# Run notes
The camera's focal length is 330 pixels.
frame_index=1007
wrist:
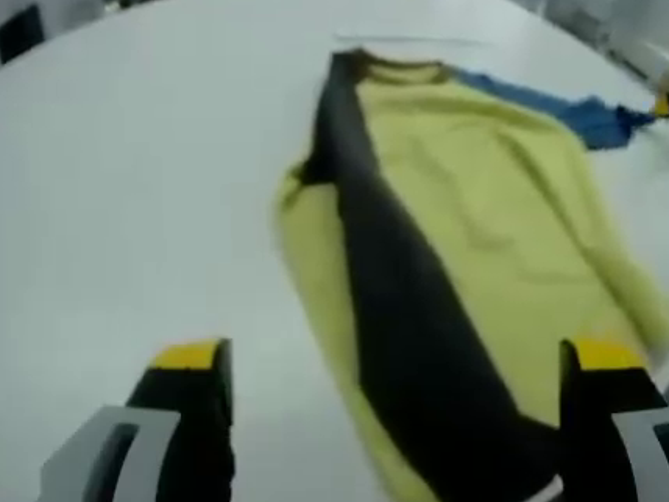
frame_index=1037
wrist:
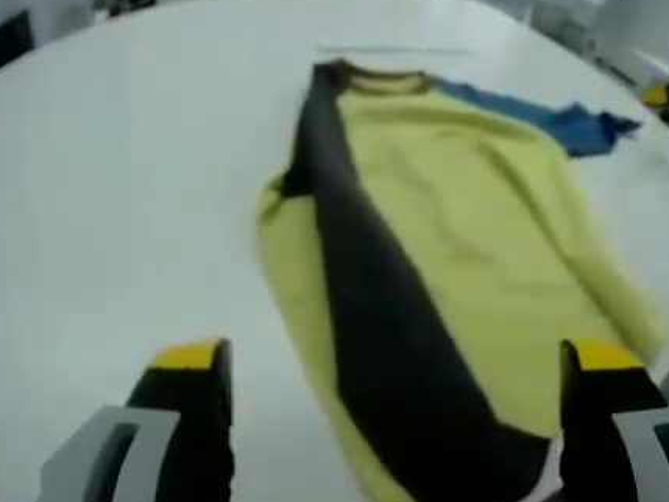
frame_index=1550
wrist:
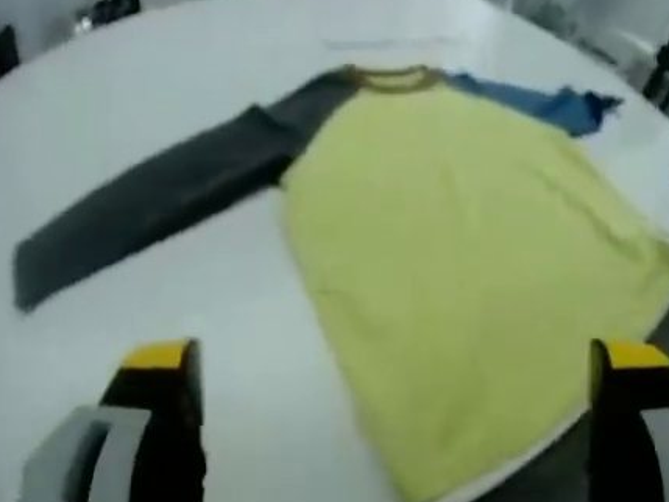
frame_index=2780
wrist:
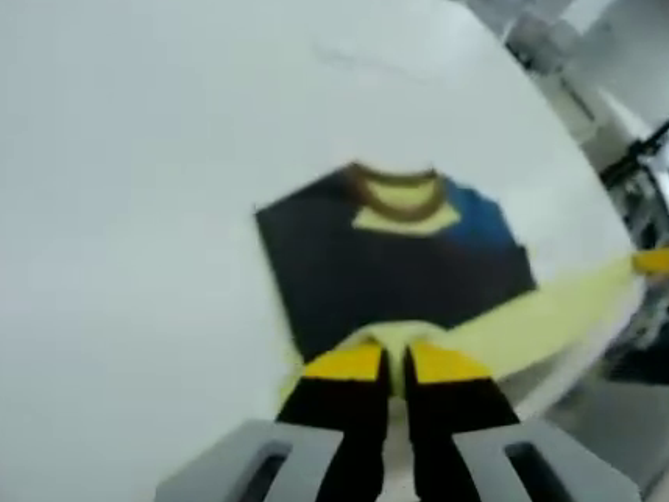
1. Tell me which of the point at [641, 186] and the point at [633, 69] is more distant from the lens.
The point at [633, 69]
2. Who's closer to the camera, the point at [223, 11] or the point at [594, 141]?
The point at [223, 11]
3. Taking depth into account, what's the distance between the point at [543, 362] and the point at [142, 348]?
About 423 mm
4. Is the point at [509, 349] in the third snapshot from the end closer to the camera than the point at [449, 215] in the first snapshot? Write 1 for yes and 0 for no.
1
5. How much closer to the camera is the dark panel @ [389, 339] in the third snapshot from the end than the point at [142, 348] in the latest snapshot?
53 mm
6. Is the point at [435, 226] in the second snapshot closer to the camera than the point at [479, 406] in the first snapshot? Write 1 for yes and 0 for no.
0
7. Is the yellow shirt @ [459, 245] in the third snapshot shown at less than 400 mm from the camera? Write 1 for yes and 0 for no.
1
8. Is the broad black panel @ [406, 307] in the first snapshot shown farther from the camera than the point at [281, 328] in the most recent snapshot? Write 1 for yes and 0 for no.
0
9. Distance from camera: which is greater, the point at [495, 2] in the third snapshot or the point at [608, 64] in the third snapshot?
The point at [608, 64] in the third snapshot
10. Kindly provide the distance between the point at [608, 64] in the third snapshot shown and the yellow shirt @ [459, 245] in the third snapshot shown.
About 5149 mm
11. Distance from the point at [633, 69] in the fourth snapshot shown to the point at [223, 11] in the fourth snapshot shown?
About 5140 mm
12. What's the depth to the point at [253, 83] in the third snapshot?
About 393 mm
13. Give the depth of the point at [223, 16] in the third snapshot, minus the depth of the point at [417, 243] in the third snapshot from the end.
369 mm
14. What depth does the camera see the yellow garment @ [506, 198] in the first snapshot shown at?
About 243 mm
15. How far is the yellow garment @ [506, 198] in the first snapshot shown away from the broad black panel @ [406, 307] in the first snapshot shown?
About 144 mm
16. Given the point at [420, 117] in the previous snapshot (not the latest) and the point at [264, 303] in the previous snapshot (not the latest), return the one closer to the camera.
The point at [264, 303] in the previous snapshot (not the latest)
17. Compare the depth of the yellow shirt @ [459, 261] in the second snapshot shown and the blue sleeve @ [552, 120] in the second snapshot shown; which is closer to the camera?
The yellow shirt
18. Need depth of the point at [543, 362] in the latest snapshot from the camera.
About 337 mm
